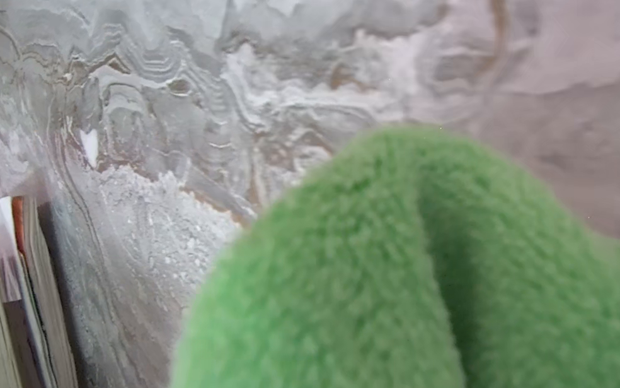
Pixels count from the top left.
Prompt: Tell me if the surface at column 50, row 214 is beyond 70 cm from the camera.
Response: nope

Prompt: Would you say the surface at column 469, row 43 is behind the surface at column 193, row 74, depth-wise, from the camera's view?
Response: nope

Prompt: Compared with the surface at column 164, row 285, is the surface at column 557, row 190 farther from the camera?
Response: nope

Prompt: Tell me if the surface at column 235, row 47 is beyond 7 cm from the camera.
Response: yep

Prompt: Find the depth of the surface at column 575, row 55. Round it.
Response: about 7 cm

